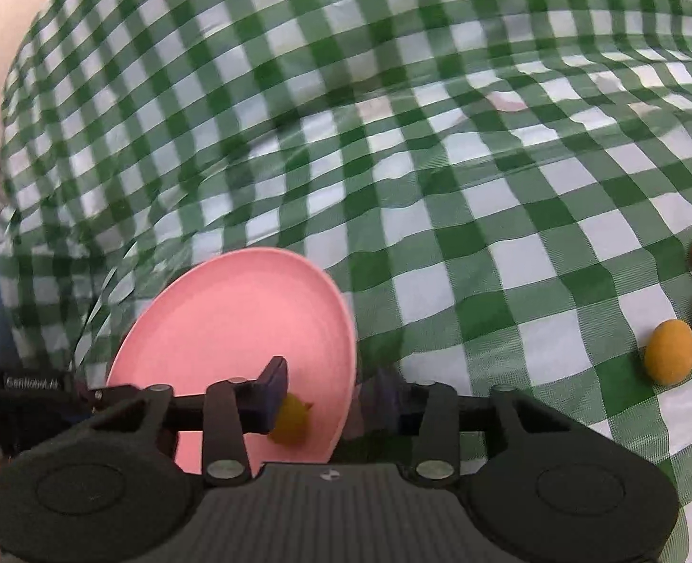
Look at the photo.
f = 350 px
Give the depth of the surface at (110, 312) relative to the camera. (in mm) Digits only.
315
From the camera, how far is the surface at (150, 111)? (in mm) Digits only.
335
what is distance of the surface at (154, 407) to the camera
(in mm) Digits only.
76
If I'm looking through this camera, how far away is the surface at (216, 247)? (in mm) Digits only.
316
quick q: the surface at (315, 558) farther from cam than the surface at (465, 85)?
no
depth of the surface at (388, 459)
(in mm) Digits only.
145
